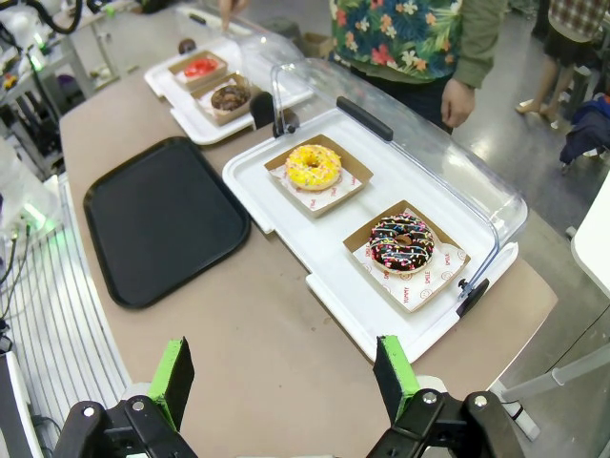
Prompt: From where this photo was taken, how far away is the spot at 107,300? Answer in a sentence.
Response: That's 0.496 meters.

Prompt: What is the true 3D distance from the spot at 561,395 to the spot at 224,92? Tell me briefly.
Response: About 1.631 meters.

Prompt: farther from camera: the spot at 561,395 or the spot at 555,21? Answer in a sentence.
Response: That would be the spot at 555,21.

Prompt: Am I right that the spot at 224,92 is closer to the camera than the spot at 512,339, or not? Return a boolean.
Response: False

